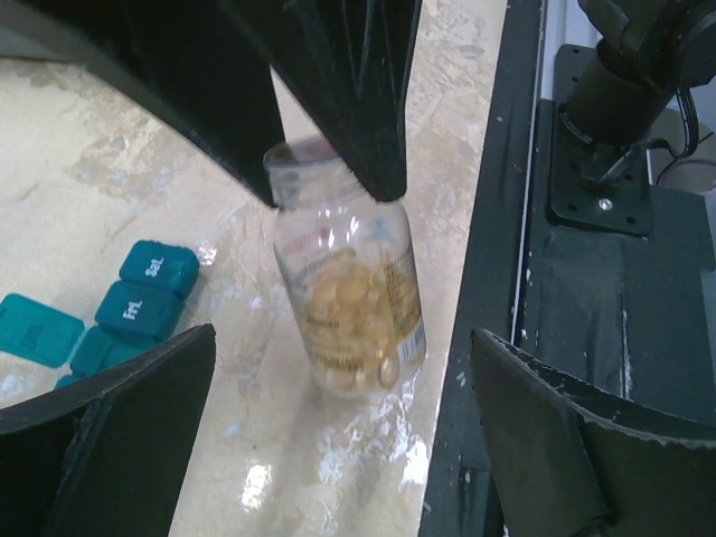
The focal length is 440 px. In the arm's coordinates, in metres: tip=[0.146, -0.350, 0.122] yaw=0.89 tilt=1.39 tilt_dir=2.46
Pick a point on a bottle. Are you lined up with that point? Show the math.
Bottle: pixel (341, 243)
Going straight down, the gripper lands at: (343, 359)
Gap right in the picture: about 0.001 m
Gap up in the picture: about 0.026 m
Picture right, in the arm's axes = (cos(yaw), sin(yaw)) = (cos(0.89), sin(0.89)) = (0.629, 0.777)
Picture up, in the arm's axes = (-sin(yaw), cos(yaw)) = (-0.777, 0.629)
Move = gap right * picture right + gap up * picture up = 0.001 * (0.629, 0.777) + 0.026 * (-0.777, 0.629) = (-0.020, 0.017) m
New position = tip + move = (0.146, -0.350) + (-0.020, 0.017) = (0.126, -0.333) m
Distance to move = sqrt((-0.020)^2 + 0.017^2) = 0.026 m
Lined up (within 0.02 m)? 0.026 >= 0.02, so no
